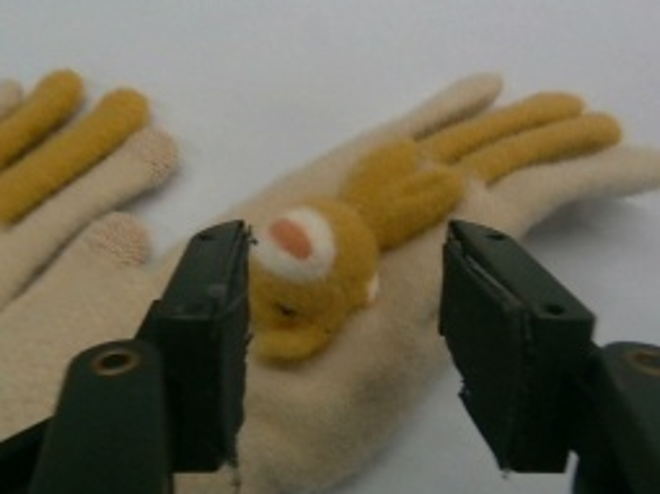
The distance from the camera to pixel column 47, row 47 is 22.6 cm.
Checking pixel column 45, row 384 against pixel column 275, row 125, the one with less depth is pixel column 45, row 384.
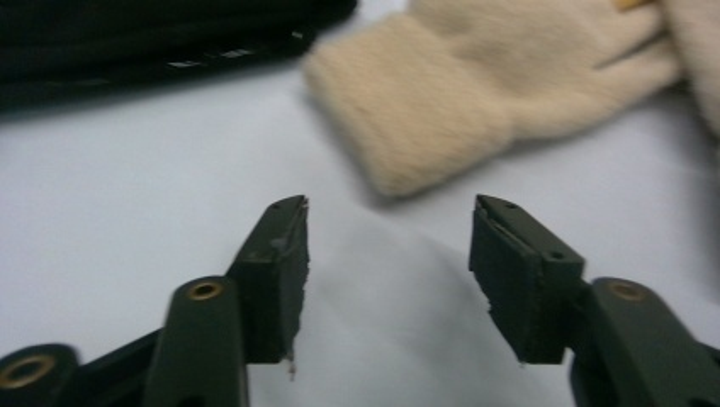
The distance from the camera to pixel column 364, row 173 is 13.9 cm.
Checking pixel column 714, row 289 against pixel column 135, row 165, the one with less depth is pixel column 714, row 289.
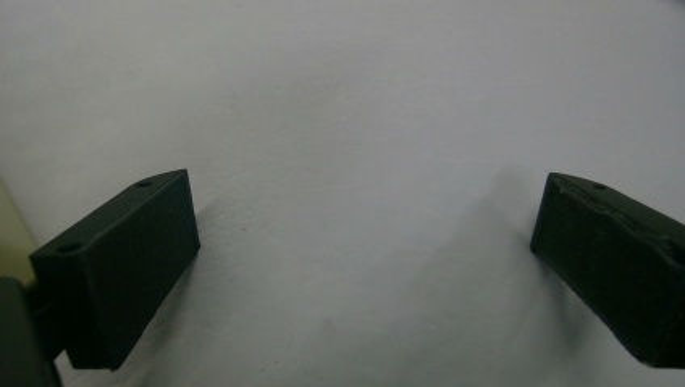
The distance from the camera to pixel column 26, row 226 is 9.7 cm.
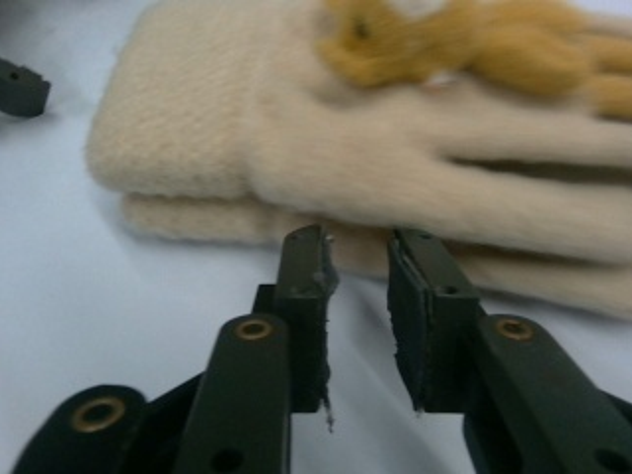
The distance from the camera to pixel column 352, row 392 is 11.5 cm.
